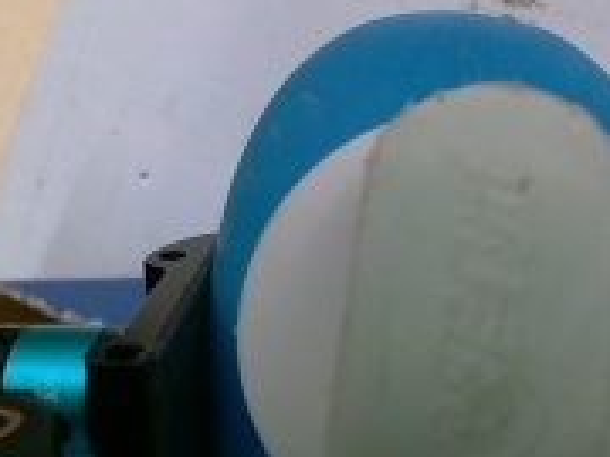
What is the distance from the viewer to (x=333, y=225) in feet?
0.217

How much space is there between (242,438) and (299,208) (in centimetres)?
3.4

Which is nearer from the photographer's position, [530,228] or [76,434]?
[530,228]

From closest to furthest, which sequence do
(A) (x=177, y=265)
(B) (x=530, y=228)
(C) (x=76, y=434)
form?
(B) (x=530, y=228), (C) (x=76, y=434), (A) (x=177, y=265)

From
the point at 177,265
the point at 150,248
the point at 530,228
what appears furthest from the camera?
the point at 150,248

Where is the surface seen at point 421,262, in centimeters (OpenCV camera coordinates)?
(1.0, 0.3, 6.2)

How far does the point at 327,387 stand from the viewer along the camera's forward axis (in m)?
0.065

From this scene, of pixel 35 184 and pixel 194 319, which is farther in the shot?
pixel 35 184

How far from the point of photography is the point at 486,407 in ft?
0.204

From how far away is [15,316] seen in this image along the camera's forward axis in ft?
1.008

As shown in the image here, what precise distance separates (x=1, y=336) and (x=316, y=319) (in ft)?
0.137

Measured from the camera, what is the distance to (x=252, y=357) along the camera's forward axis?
0.071 metres

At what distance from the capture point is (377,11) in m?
0.433

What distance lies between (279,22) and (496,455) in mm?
410

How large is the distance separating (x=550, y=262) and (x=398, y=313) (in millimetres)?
14

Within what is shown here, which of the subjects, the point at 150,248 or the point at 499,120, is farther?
the point at 150,248

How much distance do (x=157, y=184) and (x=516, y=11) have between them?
0.235 meters

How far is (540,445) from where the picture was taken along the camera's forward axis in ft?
0.204

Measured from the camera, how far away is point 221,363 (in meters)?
0.091

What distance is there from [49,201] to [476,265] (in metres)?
0.448

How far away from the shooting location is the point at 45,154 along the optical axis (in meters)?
0.476

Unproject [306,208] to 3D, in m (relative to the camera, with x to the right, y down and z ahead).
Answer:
(0.000, -0.002, 0.068)

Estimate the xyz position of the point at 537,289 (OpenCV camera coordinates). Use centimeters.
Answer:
(2.0, 0.5, 6.1)
